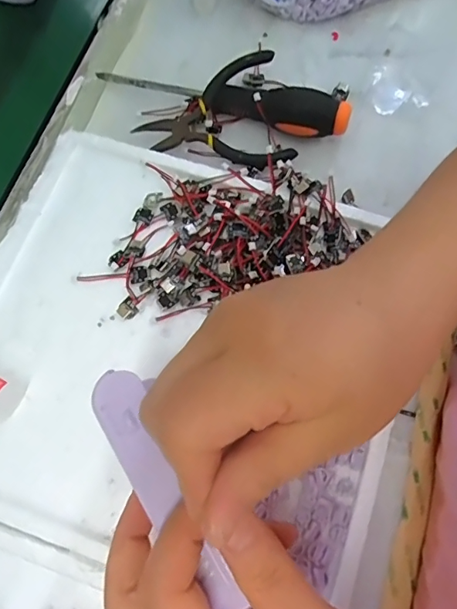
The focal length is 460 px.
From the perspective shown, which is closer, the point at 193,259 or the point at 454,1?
the point at 193,259

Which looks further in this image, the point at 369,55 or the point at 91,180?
the point at 369,55

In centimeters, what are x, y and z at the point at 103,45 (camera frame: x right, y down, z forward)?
(-10.3, -21.5, 38.3)

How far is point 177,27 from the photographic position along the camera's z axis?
15.40 inches

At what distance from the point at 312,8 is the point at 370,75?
7.5 cm

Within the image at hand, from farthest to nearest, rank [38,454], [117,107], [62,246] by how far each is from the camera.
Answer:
[117,107], [62,246], [38,454]

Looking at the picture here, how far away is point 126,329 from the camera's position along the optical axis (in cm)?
29.8

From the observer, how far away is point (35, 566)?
0.254m

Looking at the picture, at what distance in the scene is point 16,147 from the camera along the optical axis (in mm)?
386

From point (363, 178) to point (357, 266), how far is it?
0.537 ft

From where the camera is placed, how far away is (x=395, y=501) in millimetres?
273

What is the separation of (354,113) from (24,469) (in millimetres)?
344

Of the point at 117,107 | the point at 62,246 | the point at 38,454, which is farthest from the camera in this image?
the point at 117,107

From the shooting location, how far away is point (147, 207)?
1.050 ft

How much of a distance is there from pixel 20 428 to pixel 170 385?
0.179 m

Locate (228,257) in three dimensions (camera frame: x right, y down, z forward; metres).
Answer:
(0.000, -0.031, 0.303)

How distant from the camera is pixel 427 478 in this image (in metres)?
0.281

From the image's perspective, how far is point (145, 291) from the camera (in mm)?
300

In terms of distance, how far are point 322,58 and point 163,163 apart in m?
0.170

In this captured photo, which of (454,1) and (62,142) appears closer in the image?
(62,142)

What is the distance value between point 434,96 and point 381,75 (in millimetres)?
45

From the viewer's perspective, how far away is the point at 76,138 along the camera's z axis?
1.107 ft

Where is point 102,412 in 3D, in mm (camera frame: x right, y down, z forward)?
(-54, 46, 198)
